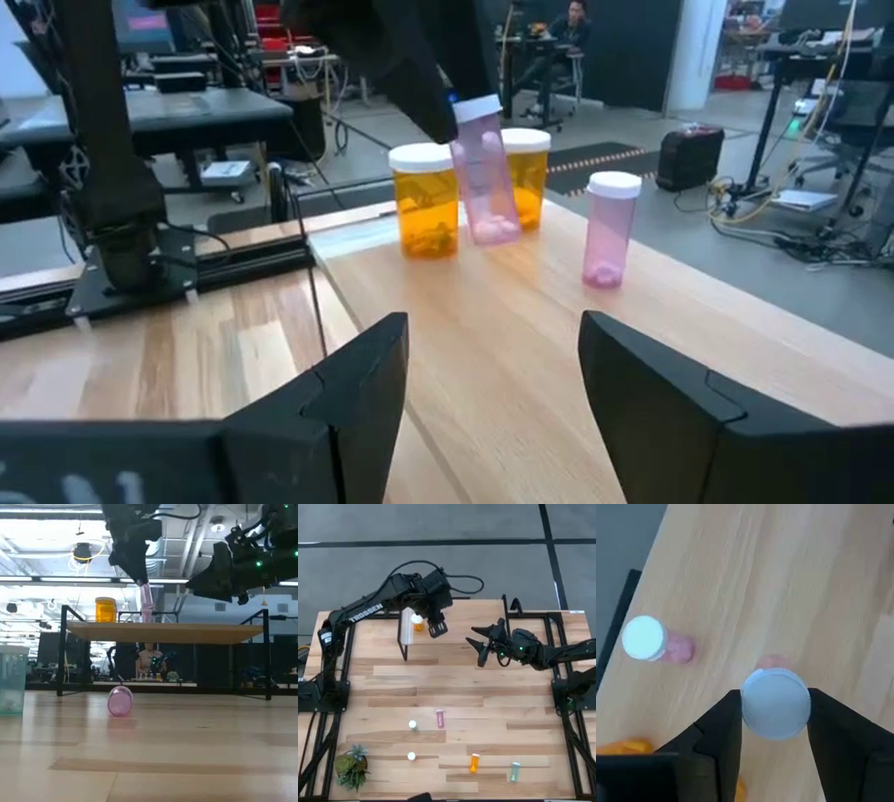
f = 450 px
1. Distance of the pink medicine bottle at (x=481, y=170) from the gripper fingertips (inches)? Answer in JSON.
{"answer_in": 4.0}
